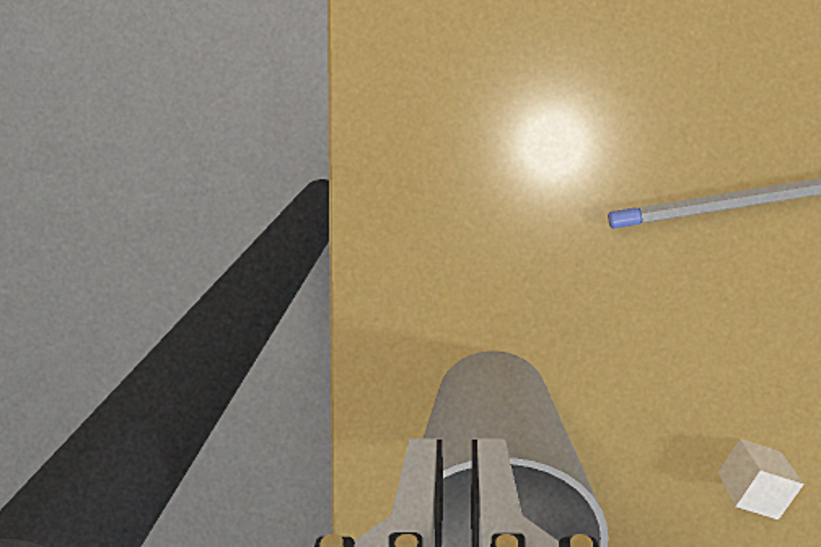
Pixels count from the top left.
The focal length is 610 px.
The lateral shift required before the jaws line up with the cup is 3 cm to the right.
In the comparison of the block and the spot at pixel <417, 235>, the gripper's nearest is the spot at pixel <417, 235>.
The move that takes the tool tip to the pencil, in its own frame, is 14 cm to the right, 3 cm up and 15 cm forward.
